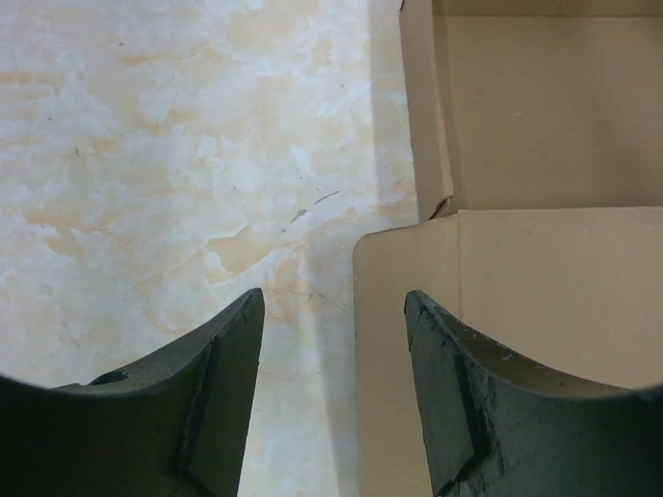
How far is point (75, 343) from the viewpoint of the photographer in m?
0.247

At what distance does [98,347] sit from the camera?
247mm

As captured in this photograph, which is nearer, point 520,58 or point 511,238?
point 511,238

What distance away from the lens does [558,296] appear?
8.45 inches

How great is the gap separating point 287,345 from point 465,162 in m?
0.177

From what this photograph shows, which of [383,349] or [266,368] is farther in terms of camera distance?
[266,368]

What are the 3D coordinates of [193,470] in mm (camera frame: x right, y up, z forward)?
(-28, -43, 78)

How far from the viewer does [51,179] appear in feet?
0.896

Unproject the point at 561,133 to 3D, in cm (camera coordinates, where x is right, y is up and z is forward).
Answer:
(16.7, 8.6, 29.7)

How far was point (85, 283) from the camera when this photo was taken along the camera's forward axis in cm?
25.7

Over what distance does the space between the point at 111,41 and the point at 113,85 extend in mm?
39

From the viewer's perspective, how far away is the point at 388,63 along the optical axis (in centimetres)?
30.7

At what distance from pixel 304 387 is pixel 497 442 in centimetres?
19.2

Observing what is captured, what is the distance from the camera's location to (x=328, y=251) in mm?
268

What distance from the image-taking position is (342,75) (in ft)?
0.993

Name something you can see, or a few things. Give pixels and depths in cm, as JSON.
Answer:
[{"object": "panel", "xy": [549, 301], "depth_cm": 21.4}]

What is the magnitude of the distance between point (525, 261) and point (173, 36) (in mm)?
296

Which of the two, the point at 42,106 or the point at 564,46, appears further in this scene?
the point at 564,46
